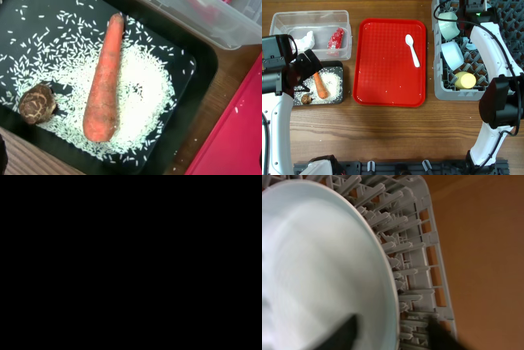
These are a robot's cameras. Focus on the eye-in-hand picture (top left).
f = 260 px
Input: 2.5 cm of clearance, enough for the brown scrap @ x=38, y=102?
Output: No.
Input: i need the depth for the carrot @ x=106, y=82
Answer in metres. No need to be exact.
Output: Roughly 0.29 m.
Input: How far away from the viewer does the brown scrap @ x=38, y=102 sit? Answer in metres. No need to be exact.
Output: Roughly 0.28 m.
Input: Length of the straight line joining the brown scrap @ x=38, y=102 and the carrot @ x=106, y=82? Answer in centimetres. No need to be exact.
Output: Roughly 7 cm.
